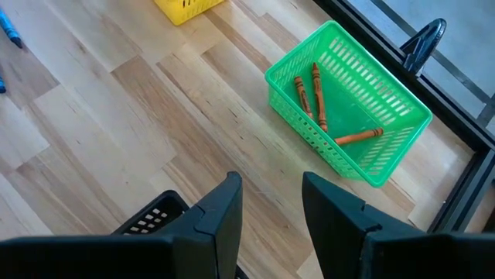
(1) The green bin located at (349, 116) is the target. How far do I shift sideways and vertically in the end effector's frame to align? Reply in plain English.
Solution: Shift 10.8 cm to the right and 2.7 cm down.
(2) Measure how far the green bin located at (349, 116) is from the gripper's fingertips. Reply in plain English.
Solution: approx 23.1 cm
